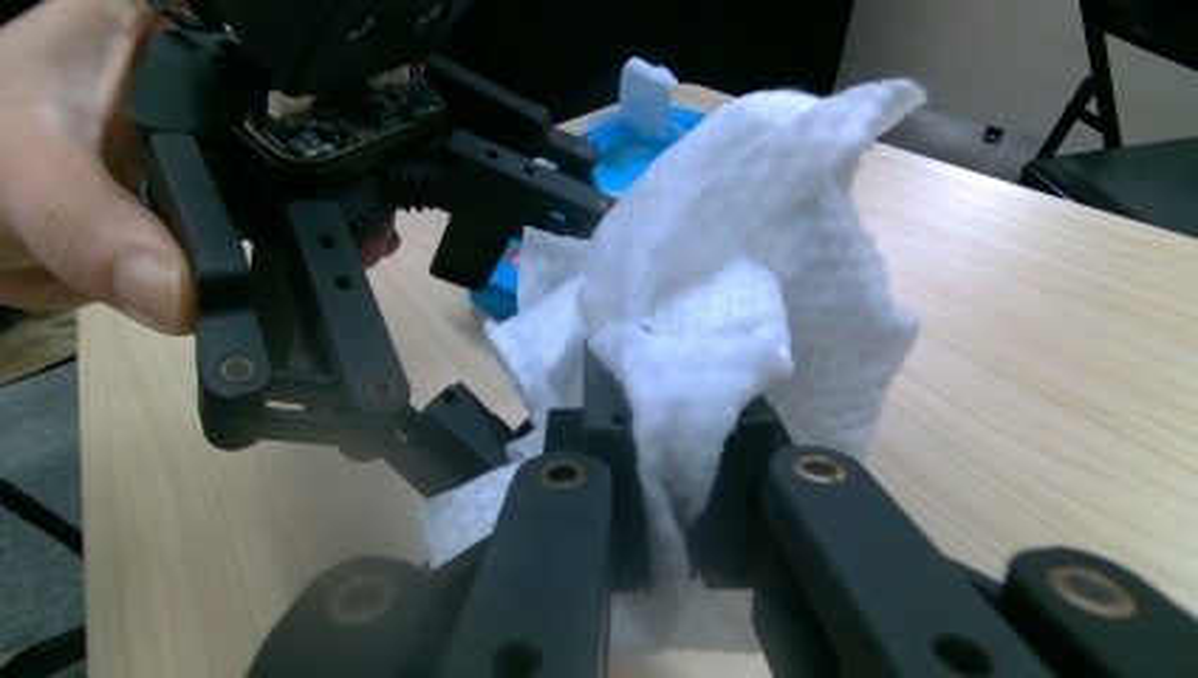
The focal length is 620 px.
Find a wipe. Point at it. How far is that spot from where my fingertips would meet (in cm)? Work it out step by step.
Where the fingertips would meet: pixel (646, 374), depth ≈ 11.2 cm
Wipe: pixel (721, 292), depth ≈ 7.7 cm
Forward = object depth − fingertip depth = 7.7 − 11.2 = -3.5 cm
Right of the fingertips ≈ 0.7 cm
Down from the fingertips ≈ -1.2 cm
Straight-line distance = √(forward² + right² + down²) = √((-3.5)² + 0.7² + (-1.2)²) = 3.8 cm
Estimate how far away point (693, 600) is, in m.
0.08
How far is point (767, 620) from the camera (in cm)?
6.8
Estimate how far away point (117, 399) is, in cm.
36.5
